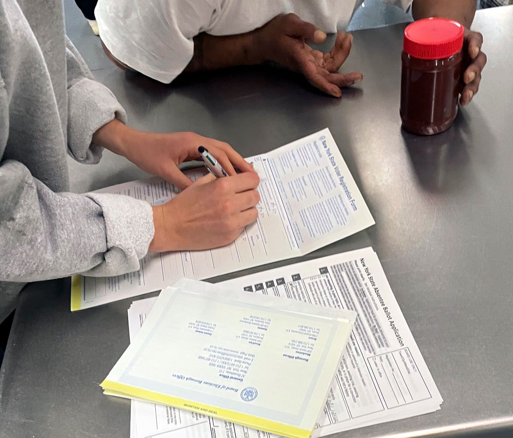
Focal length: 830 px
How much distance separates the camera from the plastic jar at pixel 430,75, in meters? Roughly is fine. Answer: 0.98
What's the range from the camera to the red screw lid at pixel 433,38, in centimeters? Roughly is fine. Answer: 96
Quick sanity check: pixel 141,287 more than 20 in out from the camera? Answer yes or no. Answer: Yes
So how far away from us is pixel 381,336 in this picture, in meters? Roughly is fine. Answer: 0.83
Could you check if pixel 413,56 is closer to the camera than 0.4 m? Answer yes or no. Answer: No
